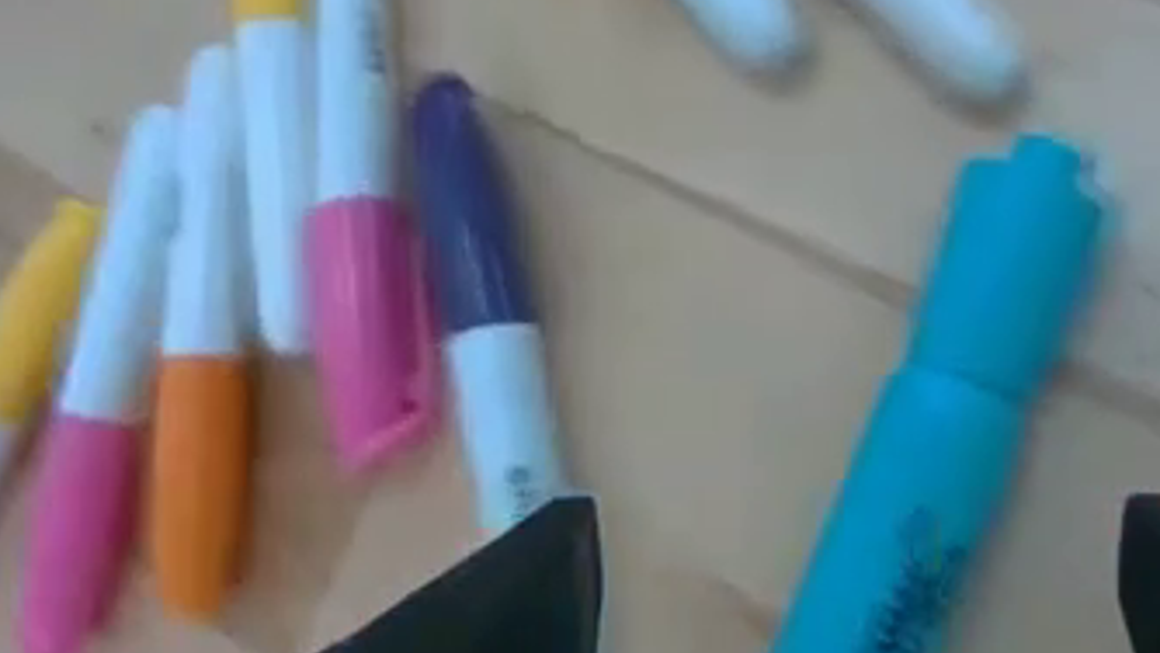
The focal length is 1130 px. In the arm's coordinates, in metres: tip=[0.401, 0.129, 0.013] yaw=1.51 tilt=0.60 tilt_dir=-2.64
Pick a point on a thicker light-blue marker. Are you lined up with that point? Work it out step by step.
Thicker light-blue marker: pixel (911, 609)
Going straight down, the gripper lands at: (888, 527)
Error right in the image ≈ 0.003 m
Error up in the image ≈ -0.009 m
Image right, in the arm's axes = (cos(yaw), sin(yaw)) = (cos(1.51), sin(1.51)) = (0.061, 0.998)
Image up, in the arm's axes = (-sin(yaw), cos(yaw)) = (-0.998, 0.061)
Move = error right × image right + error up × image up = 0.003 × (0.061, 0.998) + (-0.009) × (-0.998, 0.061) = (0.009, 0.002) m
New position = tip + move = (0.401, 0.129) + (0.009, 0.002) = (0.410, 0.131) m
Distance to move = √(0.009² + 0.002²) = 0.009 m
Lined up (within 0.02 m)? 0.009 < 0.02, so yes
